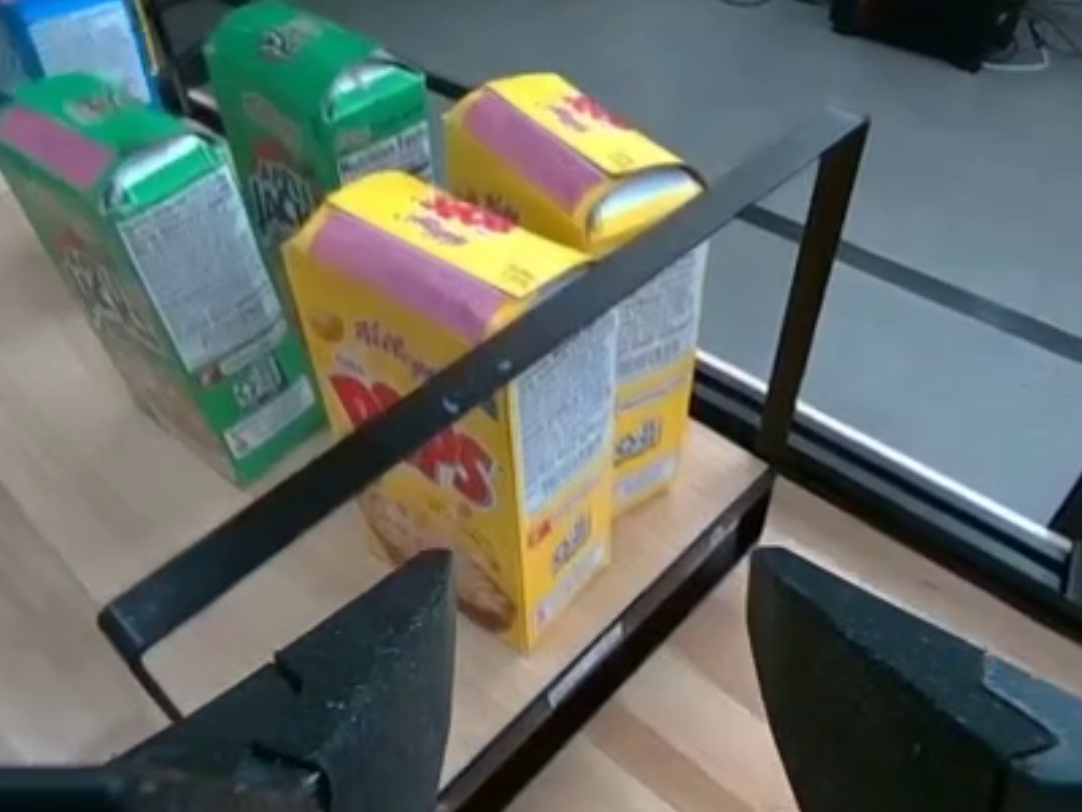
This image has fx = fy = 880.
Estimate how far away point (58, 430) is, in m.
0.344
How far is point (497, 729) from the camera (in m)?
0.255
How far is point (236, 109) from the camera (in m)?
0.302
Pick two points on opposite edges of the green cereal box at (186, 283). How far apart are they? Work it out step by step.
Real span ≈ 13.8 cm
Edge pixels: (62, 76), (287, 451)
Apparent span = √((287 - 62)² + (451 - 76)²) = 437 px
